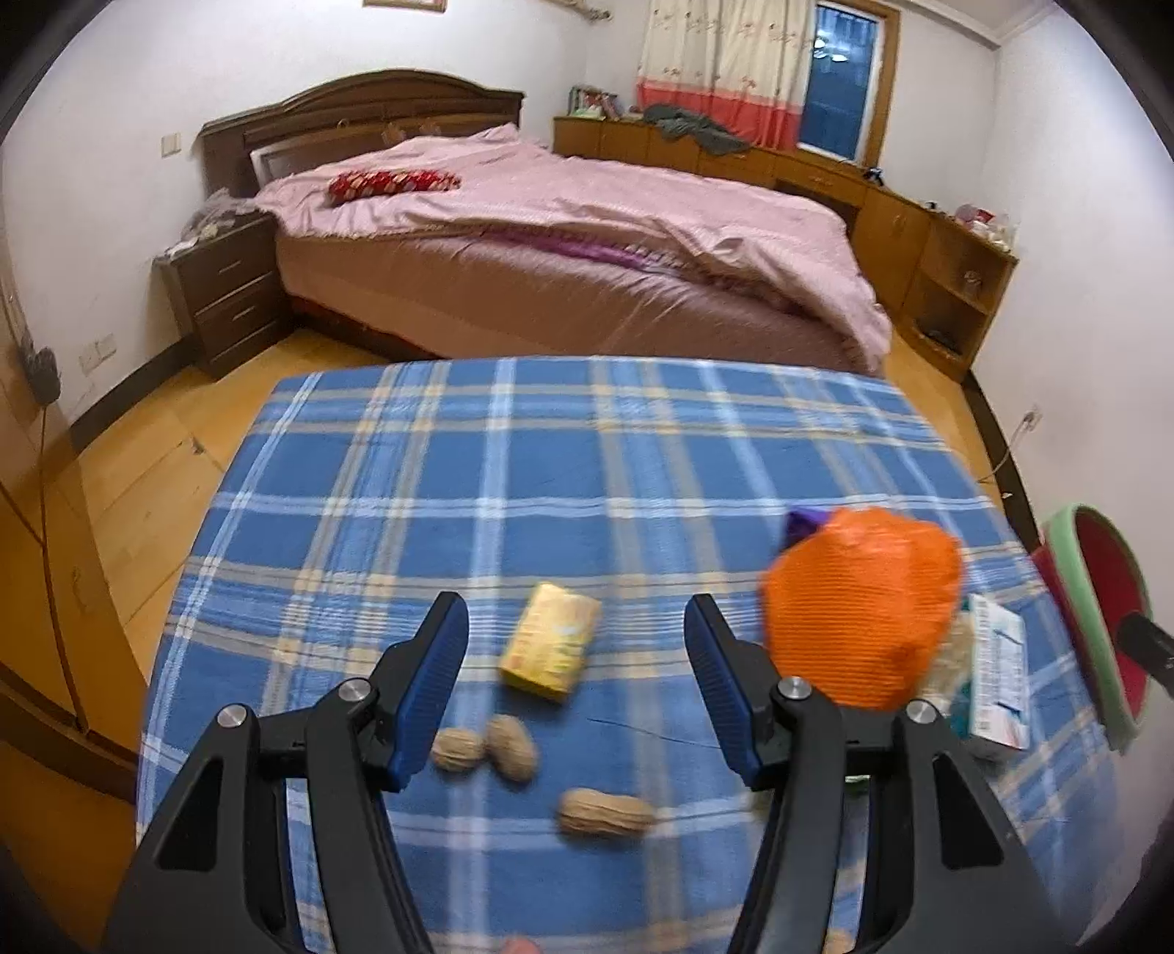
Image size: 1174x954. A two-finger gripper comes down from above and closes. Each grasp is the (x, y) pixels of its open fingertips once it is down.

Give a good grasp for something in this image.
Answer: [[602, 864], [610, 762]]

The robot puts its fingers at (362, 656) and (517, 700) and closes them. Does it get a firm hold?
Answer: No

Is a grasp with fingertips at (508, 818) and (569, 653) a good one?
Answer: No

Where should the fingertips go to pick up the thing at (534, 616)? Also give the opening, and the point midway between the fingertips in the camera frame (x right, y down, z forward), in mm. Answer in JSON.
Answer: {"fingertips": [[495, 628], [611, 668]], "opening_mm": 49, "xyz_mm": [-11, 64, 170]}

